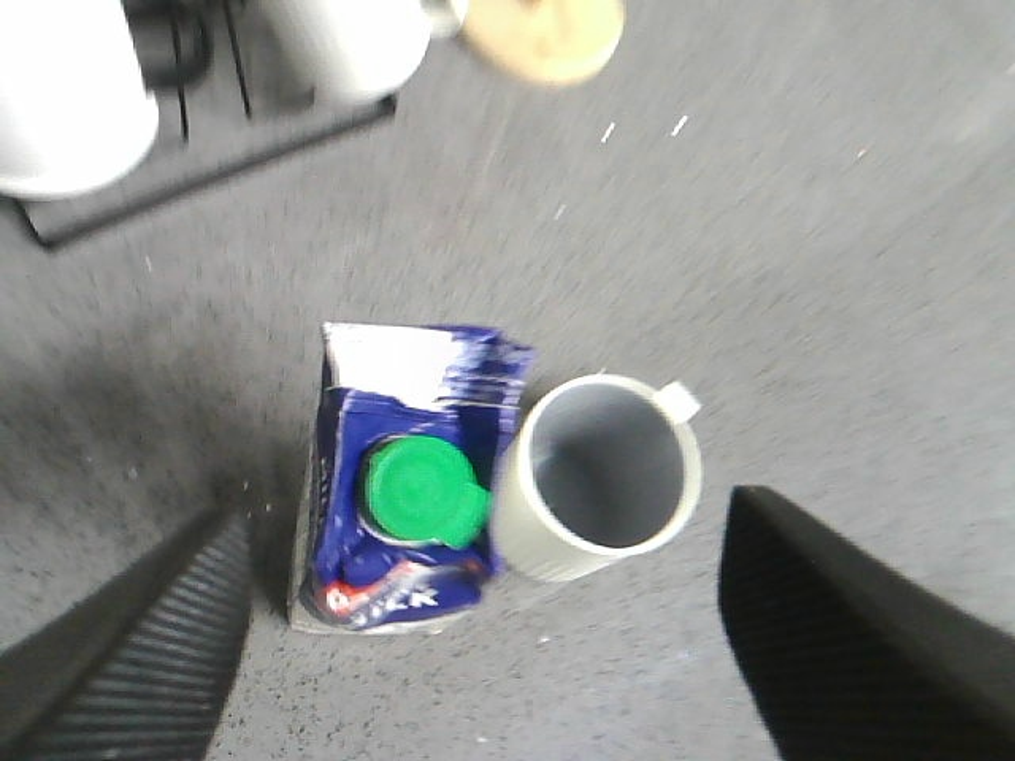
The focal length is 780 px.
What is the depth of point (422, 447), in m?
0.23
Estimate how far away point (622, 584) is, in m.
0.42
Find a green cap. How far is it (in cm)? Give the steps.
Location: (424, 495)
Endpoints: (366, 480), (488, 499)
Apparent size = √((488 - 366)² + (499 - 480)²) = 123 px
Actual size ≈ 3.8 cm
Depth = focal length · actual size / apparent size = 780 · 3.8 / 123 = 24.1 cm
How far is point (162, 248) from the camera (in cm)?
45.1
